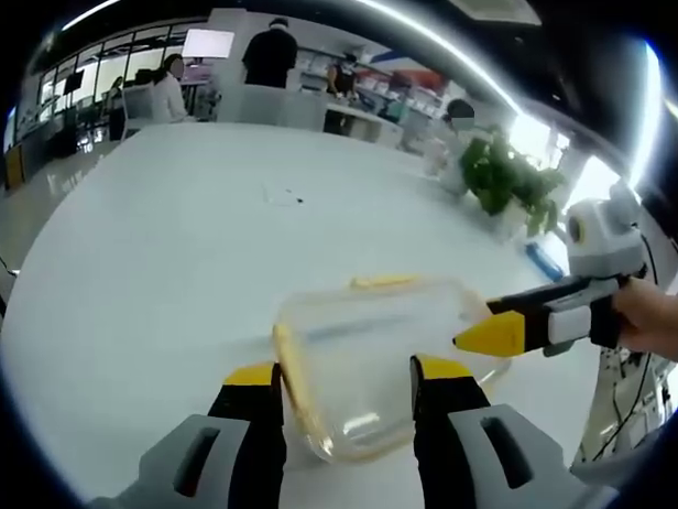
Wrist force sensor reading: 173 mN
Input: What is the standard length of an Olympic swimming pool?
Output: 50 metres
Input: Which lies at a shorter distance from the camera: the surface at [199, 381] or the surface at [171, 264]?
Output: The surface at [199, 381]
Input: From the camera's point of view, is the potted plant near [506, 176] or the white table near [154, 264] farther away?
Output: The potted plant
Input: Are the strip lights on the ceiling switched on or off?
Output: Switched on
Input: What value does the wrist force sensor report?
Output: The wrist force sensor reports 173 mN.
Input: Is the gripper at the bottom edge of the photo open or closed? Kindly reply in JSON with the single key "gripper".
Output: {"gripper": "open"}
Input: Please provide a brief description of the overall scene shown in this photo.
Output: The photo shows a wide-angle view across a large white surface in a bright indoor space, with a clear, yellow-edged item near a gripper with yellow tips. A second yellow-tipped device is held by a hand at the right, near a leafy green plant. Several people are visible in the background beneath bright strip lights.
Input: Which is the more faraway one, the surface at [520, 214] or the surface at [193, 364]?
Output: The surface at [520, 214]
